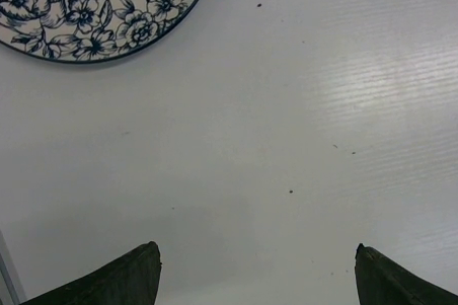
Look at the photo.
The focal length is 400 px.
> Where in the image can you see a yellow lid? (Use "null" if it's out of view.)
null
> my fingertips and the floral plate at pixel x=79, y=8, less than 100 mm apart? (Use "null" if it's out of view.)
No
